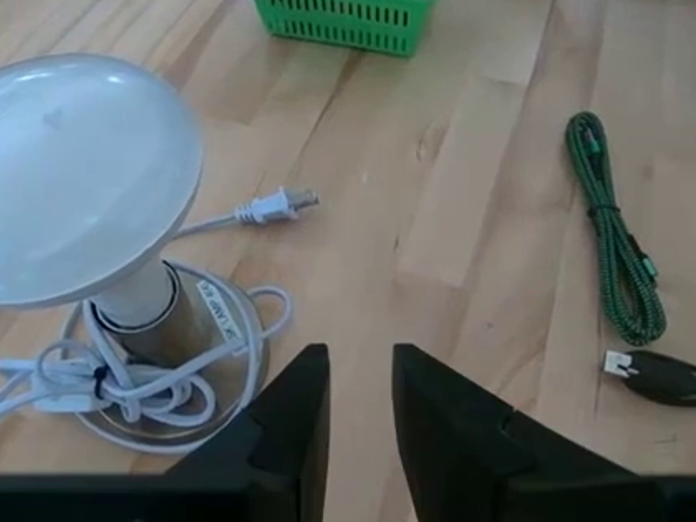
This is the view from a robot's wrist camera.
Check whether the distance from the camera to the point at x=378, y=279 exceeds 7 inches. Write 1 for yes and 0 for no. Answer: 1
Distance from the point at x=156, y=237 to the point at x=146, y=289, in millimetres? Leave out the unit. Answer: 50
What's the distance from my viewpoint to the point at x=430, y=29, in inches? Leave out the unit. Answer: 18
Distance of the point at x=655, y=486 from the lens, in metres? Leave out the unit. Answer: 0.04
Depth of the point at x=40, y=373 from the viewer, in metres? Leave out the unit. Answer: 0.22
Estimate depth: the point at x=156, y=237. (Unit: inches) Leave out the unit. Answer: 6
